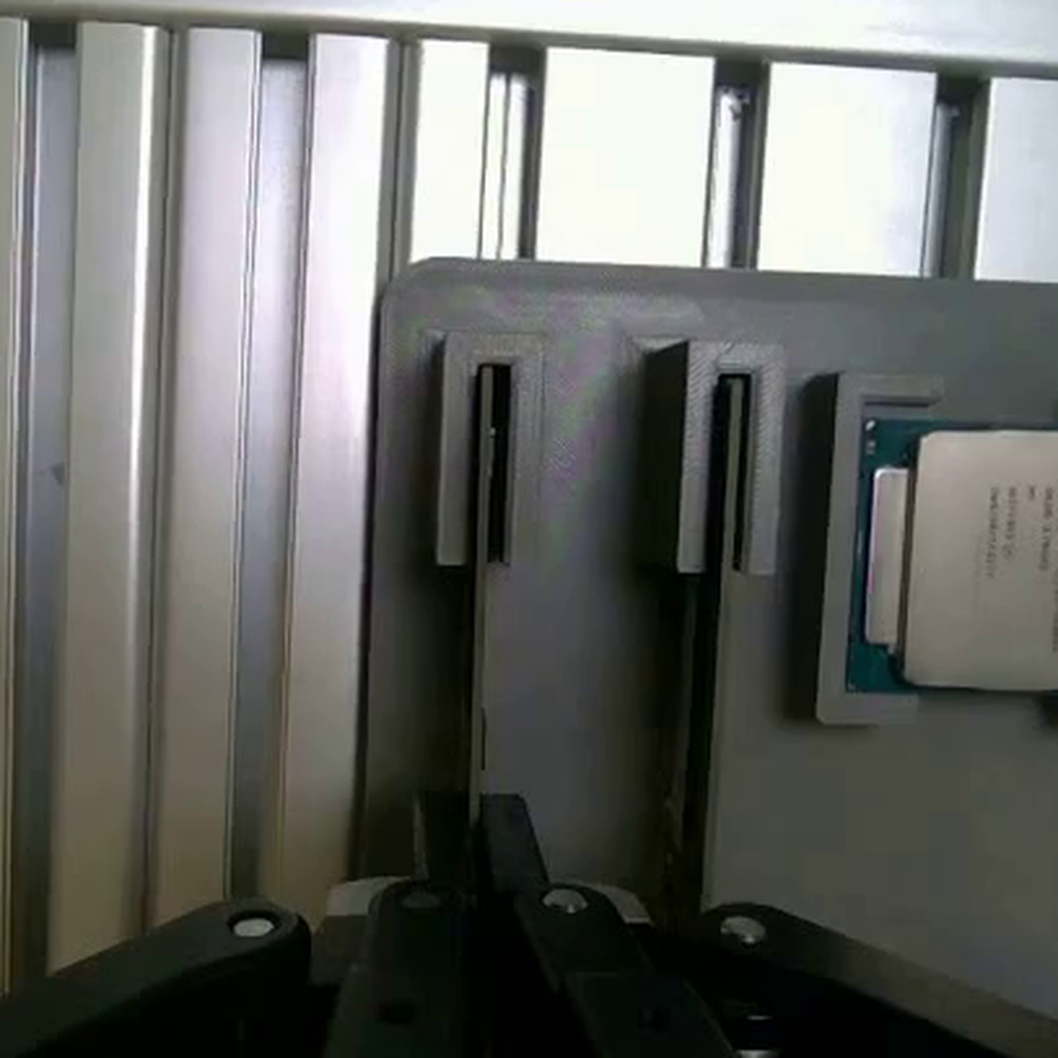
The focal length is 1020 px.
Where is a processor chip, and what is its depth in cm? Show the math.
Pixel: (1025, 514)
Opposite edges: (1012, 689), (1031, 431)
Apparent span = sqrt((1031 - 1012)**2 + (689 - 431)**2) = 259 px
Real span ~ 4.2 cm
Distance = focal length * real span / apparent span = 1020 * 4.2 / 259 = 16.5 cm
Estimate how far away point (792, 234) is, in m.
0.18
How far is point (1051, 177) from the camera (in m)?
0.18
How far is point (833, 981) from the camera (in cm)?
9.2
